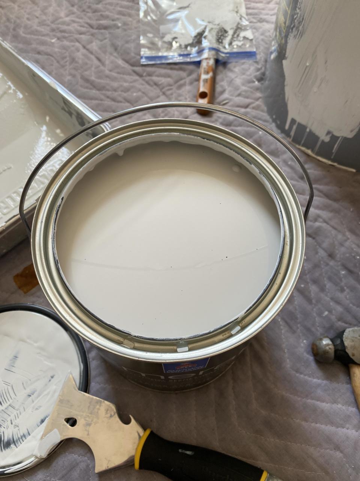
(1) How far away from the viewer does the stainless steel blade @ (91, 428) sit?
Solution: 35.3cm
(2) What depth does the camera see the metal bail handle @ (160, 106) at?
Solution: 32.8cm
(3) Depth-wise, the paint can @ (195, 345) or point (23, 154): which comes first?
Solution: the paint can @ (195, 345)
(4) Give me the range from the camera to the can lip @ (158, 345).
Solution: 28.9cm
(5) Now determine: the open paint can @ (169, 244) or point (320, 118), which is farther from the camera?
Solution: point (320, 118)
